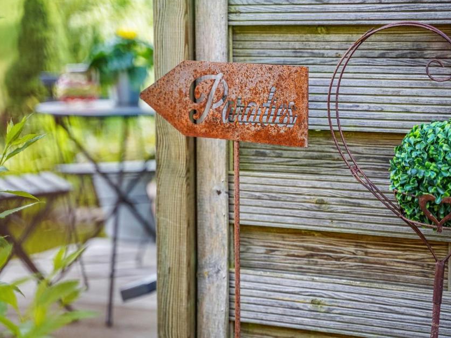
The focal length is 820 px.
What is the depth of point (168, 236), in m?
1.674
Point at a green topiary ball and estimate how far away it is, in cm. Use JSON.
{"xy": [449, 170], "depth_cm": 131.7}
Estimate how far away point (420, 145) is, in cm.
134.7
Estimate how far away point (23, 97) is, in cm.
371.0
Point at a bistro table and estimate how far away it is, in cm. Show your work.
Position in the image: (117, 187)
Edge pixels: (90, 101), (112, 324)
Size in the image = sqrt((112 - 90)^2 + (324 - 101)^2) = 224 px
Physical size ≈ 74.6 cm
Depth = focal length * physical size / size in the image = 820 * 74.6 / 224 = 273.1 cm
